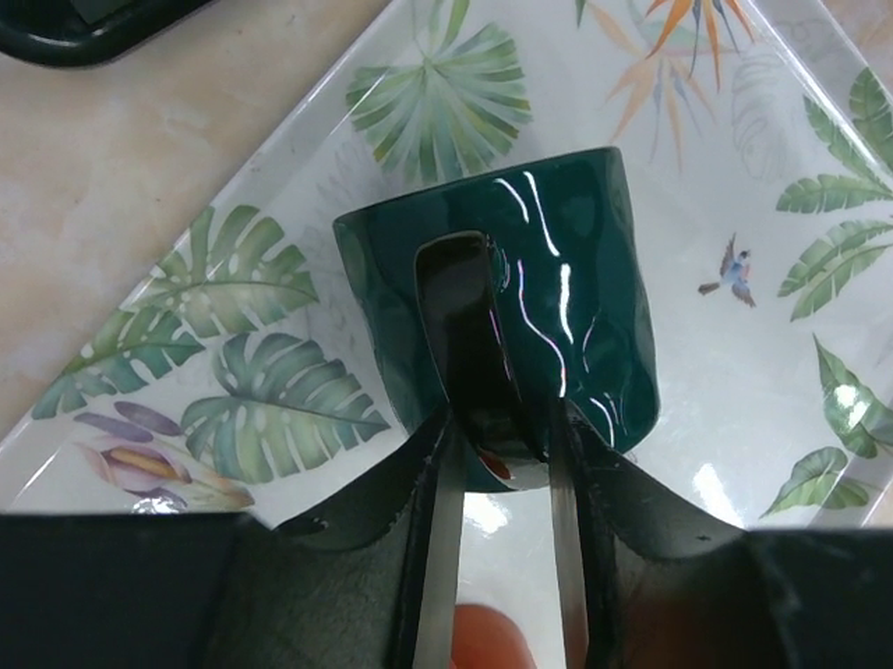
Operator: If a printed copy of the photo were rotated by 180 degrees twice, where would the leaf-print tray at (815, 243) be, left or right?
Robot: right
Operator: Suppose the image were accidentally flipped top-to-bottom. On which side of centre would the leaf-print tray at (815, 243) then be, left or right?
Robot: right
